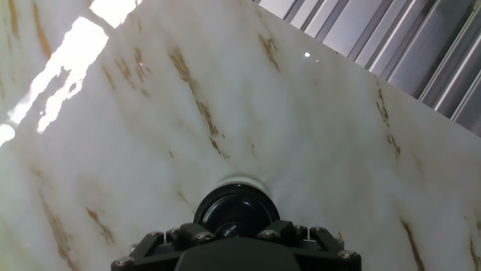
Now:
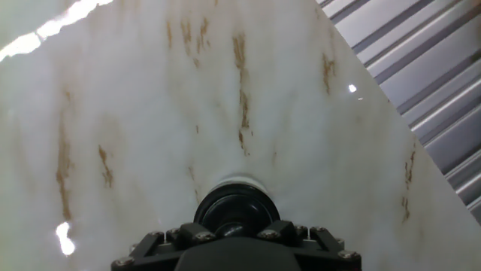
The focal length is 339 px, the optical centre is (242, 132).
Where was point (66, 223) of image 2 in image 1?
out of view
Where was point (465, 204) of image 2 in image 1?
[448, 117]
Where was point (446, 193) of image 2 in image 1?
[427, 114]
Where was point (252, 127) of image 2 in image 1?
[221, 130]
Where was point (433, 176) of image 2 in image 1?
[407, 104]
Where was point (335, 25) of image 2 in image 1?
[259, 4]
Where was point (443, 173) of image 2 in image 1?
[416, 97]
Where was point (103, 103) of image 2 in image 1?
[74, 167]
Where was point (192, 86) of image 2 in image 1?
[150, 116]
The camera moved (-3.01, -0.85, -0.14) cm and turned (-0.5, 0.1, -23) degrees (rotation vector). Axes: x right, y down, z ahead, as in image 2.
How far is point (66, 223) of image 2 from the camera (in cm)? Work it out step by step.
Same point in image 1: out of view, so can't triangulate
Estimated depth ≈ 35.6 cm
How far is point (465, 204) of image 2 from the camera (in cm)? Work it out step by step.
Same point in image 1: (448, 117)
Lens distortion: small
With the camera's turn undone = (448, 117) rotated by (0.5, -0.1, 23) degrees = (437, 196)
Parallax in x = 437 - 465 = -28 px
Pixels from centre = 437 - 242 = 195 px
Depth = (focal length × move right - pixels from centre × move ahead) / parallax = (339 × (-3.01) - 195 × (-0.14)) / (-28) = (-1020.39 - (-27.3)) / (-28) = -993.09 / (-28) = 35.5 cm
